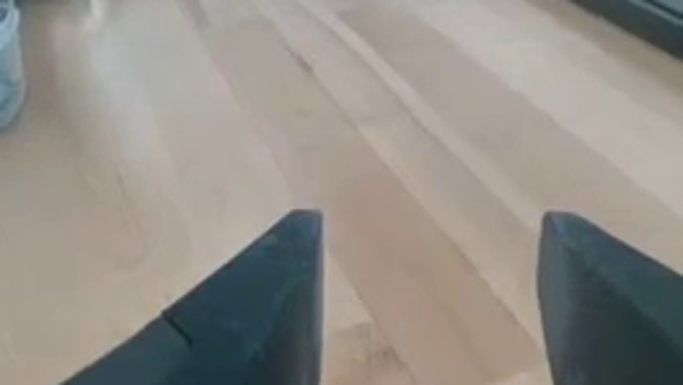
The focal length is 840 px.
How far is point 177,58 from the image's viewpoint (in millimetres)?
546

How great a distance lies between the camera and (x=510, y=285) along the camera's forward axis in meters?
0.334

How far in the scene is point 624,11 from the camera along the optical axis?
1.710ft

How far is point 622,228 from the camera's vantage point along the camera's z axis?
358 mm

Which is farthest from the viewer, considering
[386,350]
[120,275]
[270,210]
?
[270,210]

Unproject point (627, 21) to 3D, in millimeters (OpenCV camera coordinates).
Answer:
(180, -108, 519)

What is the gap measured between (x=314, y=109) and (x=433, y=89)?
7.0 centimetres

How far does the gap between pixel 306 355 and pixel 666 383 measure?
0.036 metres

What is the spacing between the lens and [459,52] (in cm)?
51.7

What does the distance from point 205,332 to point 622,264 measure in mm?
44

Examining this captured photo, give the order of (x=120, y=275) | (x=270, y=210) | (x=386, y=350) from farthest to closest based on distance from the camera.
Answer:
1. (x=270, y=210)
2. (x=120, y=275)
3. (x=386, y=350)

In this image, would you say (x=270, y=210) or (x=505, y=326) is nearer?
(x=505, y=326)

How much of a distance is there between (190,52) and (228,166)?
0.154 metres

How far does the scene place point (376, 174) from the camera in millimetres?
409

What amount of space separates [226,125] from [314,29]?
5.17 inches

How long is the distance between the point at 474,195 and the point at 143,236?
15.1 centimetres

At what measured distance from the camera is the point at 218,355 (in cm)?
6.8

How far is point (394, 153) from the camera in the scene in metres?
0.424

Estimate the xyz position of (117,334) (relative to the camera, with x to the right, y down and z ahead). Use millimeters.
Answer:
(-86, 54, 330)

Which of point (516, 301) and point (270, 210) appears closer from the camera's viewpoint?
point (516, 301)

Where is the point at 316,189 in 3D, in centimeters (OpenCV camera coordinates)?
(-1.2, -0.2, 40.3)

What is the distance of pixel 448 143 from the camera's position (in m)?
0.426

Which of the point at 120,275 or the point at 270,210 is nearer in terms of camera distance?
the point at 120,275
